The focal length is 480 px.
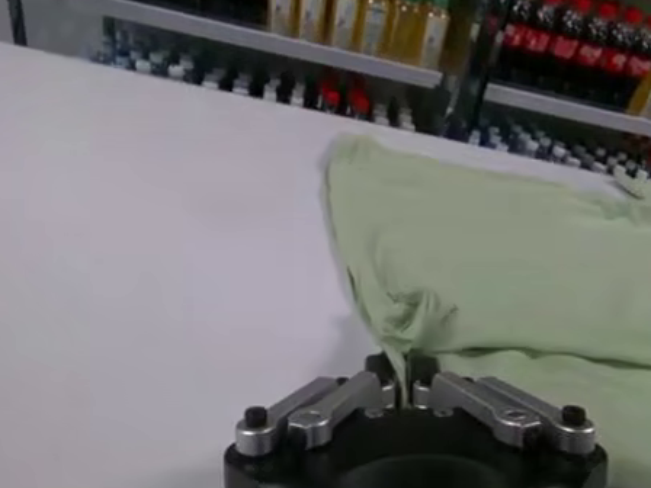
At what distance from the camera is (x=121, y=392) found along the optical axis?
0.207 m

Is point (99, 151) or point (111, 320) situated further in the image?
point (99, 151)

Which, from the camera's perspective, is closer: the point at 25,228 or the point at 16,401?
the point at 16,401

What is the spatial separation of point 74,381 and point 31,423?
0.021m

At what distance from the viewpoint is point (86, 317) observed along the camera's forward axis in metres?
0.234

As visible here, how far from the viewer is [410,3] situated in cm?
104.6

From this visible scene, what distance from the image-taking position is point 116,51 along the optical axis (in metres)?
1.154

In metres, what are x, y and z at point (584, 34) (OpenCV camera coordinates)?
(0.583, -0.472, 1.014)

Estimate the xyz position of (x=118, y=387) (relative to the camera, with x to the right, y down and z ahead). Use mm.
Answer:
(-86, 60, 209)

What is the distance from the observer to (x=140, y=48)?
1161mm

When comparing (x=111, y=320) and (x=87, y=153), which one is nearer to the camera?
(x=111, y=320)

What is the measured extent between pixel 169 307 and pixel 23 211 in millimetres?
109

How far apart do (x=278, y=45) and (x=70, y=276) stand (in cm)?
92.1

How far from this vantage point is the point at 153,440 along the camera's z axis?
0.636ft

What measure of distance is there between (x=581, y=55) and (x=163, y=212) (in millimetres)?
1080

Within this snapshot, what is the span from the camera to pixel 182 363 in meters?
0.224

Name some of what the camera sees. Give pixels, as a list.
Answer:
- green fabric (398,324)

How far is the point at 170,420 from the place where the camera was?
202 millimetres
